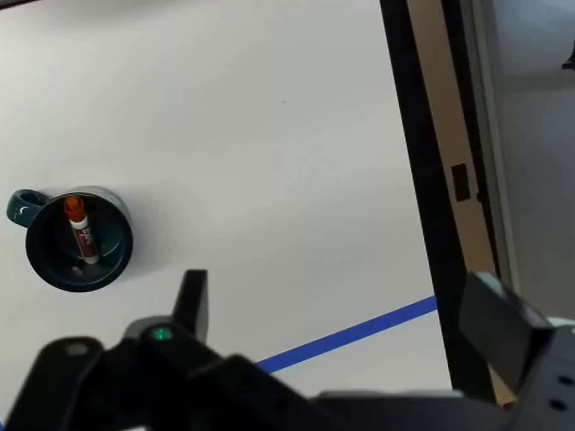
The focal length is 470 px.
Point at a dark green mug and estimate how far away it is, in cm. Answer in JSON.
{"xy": [61, 267], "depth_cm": 50.4}
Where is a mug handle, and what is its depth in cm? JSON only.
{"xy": [26, 201], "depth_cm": 48.9}
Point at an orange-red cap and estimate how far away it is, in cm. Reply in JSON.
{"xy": [73, 204], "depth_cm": 45.2}
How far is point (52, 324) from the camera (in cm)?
58.1
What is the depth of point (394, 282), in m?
0.66
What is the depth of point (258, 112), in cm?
57.0
